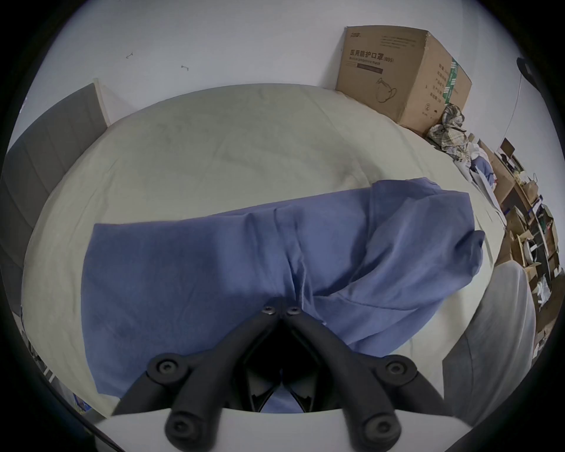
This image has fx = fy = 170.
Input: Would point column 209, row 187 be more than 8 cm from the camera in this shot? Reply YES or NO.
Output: YES
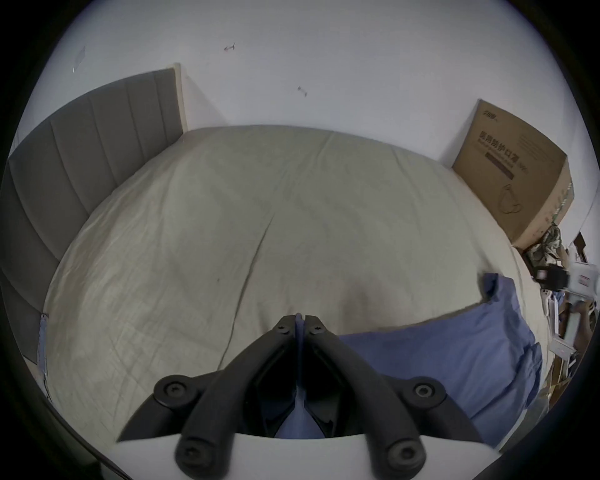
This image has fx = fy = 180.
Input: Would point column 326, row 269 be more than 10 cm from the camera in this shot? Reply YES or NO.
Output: YES
